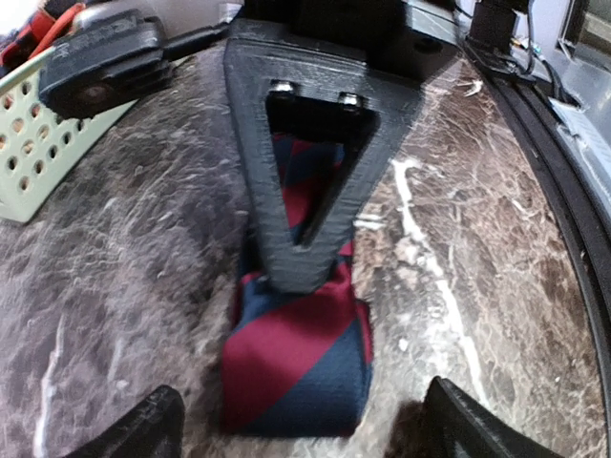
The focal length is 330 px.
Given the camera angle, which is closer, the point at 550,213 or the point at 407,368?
the point at 407,368

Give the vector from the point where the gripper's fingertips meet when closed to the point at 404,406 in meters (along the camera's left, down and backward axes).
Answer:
(-0.034, 0.006, -0.004)

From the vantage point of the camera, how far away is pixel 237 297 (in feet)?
0.417

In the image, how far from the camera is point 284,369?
8.3 cm

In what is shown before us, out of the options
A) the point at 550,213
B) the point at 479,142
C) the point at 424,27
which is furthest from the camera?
the point at 479,142

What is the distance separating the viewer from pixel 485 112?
0.761ft

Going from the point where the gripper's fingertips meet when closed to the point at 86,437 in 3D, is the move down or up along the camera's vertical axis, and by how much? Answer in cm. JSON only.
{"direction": "down", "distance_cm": 2.2}

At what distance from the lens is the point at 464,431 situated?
65 mm

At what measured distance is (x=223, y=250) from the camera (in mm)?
143

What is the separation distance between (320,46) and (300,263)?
0.225ft

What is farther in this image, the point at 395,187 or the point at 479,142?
the point at 479,142

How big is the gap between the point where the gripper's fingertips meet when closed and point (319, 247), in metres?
0.050

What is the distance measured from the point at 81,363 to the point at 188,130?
161 mm

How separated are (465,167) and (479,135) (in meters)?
0.049

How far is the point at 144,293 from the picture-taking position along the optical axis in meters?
0.128

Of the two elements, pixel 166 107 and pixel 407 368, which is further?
pixel 166 107

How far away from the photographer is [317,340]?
0.087 meters

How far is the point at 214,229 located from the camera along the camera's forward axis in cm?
15.1

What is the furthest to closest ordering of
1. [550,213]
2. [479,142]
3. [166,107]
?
[166,107] > [479,142] > [550,213]

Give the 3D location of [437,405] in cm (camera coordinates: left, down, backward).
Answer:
(-4.3, 5.3, -8.3)

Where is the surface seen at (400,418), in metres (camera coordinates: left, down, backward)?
(-0.035, 0.064, -0.094)

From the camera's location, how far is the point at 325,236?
0.102 m

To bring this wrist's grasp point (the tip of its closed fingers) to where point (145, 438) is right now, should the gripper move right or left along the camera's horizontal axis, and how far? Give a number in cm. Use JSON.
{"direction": "left", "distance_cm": 3.8}

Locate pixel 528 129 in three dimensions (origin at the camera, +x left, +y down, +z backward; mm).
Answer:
(-193, -84, -217)

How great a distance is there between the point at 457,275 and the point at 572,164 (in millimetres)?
169

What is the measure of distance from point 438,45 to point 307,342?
0.090 meters

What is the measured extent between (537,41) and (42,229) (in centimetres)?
80.1
